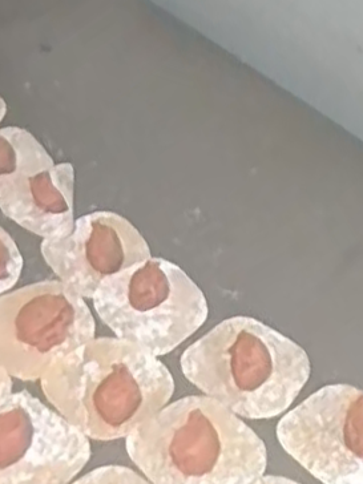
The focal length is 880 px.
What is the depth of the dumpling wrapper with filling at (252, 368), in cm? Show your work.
Opposite edges: (195, 340), (291, 403)
Real span ≈ 8.1 cm
Apparent span = √((291 - 195)² + (403 - 340)²) = 115 px
Depth = focal length · real span / apparent span = 880 · 8.1 / 115 = 62.0 cm
